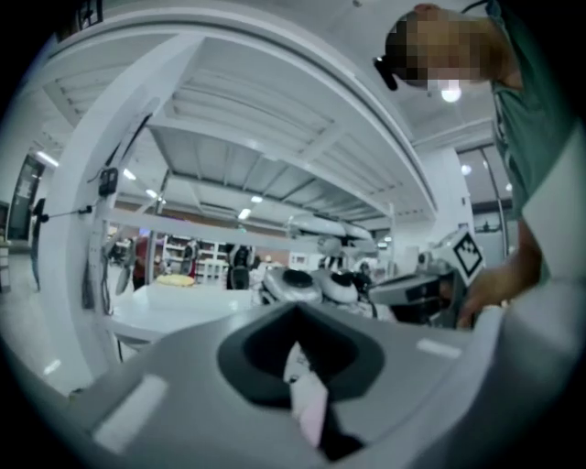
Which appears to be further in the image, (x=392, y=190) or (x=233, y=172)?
(x=392, y=190)

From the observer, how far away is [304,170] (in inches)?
27.00

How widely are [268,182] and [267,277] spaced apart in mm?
645

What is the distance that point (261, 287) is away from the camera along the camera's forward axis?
813 mm

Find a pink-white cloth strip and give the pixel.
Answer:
(309, 403)

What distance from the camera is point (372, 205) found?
100.4cm

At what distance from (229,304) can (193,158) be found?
2.976ft

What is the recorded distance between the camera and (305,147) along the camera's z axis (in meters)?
1.805

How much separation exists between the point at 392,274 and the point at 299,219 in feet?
3.508

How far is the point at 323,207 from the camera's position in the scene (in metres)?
1.322

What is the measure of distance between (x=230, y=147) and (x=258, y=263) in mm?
4646

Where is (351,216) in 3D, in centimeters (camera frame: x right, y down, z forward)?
(64.6, -21.0, 148.6)

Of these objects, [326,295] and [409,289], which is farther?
[326,295]

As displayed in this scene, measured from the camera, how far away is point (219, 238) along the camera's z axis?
458 mm

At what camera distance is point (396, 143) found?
1332mm

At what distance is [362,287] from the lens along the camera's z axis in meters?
1.058

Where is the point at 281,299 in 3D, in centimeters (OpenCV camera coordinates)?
(-6.4, 32.4, 65.6)

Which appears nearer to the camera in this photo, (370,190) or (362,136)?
(362,136)
